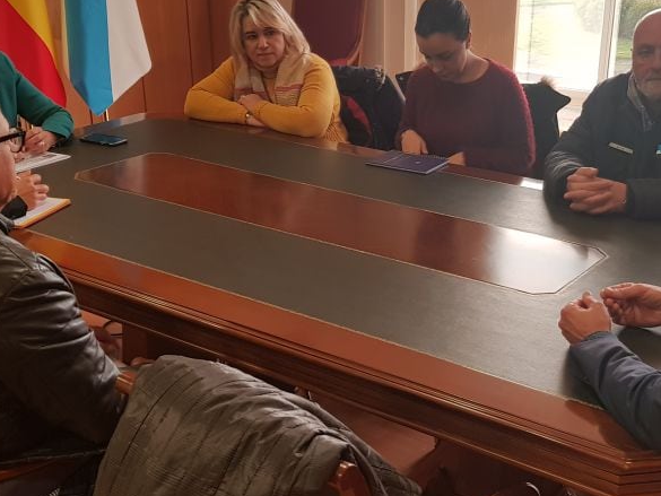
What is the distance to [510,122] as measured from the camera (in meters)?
2.95

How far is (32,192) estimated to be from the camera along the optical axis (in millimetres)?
2320

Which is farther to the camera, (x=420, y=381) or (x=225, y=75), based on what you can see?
(x=225, y=75)

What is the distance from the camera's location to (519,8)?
15.2ft

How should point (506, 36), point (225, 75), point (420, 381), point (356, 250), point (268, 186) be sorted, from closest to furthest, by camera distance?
point (420, 381) < point (356, 250) < point (268, 186) < point (225, 75) < point (506, 36)

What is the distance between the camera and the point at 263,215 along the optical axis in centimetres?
226

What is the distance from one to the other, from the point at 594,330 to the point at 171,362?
0.69m

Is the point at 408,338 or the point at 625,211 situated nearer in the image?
the point at 408,338

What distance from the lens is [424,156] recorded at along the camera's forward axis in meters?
2.72

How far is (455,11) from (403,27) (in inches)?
83.6

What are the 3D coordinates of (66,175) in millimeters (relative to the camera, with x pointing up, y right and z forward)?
(206, -754, 2613)

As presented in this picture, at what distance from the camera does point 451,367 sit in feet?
4.91

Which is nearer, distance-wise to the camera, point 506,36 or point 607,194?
point 607,194

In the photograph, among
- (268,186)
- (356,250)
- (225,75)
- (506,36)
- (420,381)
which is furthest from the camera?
(506,36)

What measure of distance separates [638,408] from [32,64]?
11.3ft

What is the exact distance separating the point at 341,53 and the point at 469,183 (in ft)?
8.62

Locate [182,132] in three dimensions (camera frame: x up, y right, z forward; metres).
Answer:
(0.39, -0.50, 3.08)

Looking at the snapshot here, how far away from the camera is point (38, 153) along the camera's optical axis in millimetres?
2781

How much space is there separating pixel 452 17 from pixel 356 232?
1015 millimetres

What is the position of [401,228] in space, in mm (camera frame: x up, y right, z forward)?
(46, 171, 2137)

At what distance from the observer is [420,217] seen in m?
2.21

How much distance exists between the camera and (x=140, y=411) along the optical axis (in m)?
1.24

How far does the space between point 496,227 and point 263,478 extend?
1.19 metres
